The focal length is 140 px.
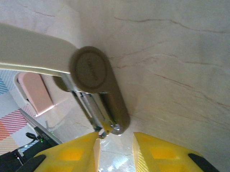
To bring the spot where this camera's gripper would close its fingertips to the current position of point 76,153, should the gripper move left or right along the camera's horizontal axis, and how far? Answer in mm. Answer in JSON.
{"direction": "left", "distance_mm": 20}

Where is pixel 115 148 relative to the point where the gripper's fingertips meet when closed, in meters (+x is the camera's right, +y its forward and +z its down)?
(0.001, 0.041, 0.024)

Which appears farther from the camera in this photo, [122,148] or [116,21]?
[122,148]

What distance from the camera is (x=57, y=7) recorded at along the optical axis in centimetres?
9.5

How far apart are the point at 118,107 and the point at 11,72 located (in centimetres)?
34.8

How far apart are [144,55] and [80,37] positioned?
0.158ft

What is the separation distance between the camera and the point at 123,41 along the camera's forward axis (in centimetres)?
7.1

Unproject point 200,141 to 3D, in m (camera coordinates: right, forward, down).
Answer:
(0.042, 0.067, 0.026)

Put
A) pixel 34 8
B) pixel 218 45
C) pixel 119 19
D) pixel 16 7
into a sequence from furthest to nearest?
pixel 16 7 → pixel 34 8 → pixel 119 19 → pixel 218 45

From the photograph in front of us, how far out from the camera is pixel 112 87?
86mm

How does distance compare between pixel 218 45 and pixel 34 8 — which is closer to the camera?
pixel 218 45

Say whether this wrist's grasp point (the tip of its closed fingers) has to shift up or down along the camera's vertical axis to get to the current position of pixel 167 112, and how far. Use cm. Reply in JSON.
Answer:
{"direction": "up", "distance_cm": 2.2}

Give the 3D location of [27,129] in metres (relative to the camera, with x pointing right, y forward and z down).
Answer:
(-0.397, 0.647, 0.199)

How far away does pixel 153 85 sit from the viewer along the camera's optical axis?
7.1cm

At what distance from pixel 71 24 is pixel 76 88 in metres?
0.045

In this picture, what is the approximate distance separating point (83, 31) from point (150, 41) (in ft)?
0.152

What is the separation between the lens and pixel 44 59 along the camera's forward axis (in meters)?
0.063

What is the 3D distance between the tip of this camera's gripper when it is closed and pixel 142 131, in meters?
0.019

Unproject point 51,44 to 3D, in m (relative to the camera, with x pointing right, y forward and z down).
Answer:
(-0.029, 0.066, -0.020)

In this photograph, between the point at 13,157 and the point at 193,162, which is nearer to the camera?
the point at 193,162

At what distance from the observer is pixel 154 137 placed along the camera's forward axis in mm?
79

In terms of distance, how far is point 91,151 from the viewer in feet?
0.218

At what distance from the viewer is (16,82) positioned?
0.627 ft

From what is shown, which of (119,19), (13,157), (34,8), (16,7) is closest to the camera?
(119,19)

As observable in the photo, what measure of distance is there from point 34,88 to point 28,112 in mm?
346

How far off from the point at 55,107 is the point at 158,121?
17.0 cm

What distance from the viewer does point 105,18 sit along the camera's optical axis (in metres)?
0.072
